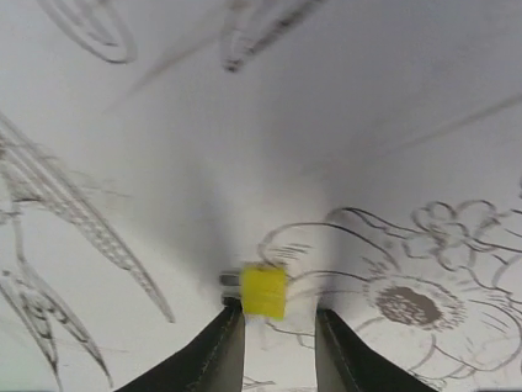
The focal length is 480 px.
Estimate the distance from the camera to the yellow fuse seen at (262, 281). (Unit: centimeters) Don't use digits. fourteen centimetres
